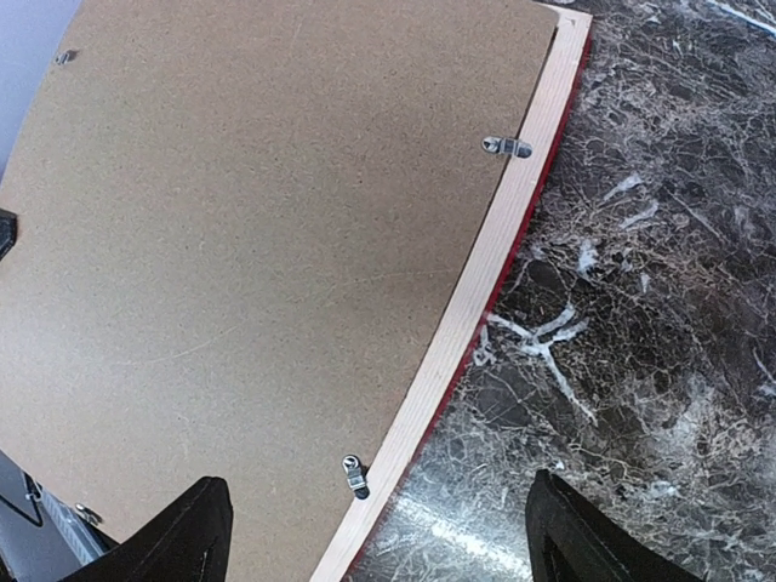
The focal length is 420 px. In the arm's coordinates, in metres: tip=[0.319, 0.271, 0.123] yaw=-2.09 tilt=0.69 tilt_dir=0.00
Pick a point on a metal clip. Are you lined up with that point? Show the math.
Metal clip: at (354, 469)
Spot straight below the gripper: (465, 425)
Error right in the picture ≈ -0.052 m
Error up in the picture ≈ -0.022 m
Picture right, in the arm's axes = (cos(yaw), sin(yaw)) = (cos(-2.09), sin(-2.09)) = (-0.496, -0.868)
Picture up, in the arm's axes = (-sin(yaw), cos(yaw)) = (0.868, -0.496)
Move = error right × picture right + error up × picture up = -0.052 × (-0.496, -0.868) + (-0.022) × (0.868, -0.496) = (0.007, 0.056) m
New position = tip + move = (0.319, 0.271) + (0.007, 0.056) = (0.326, 0.327) m
Distance to move = √(0.007² + 0.056²) = 0.056 m
Lined up (within 0.02 m)? 0.056 ≥ 0.02, so no
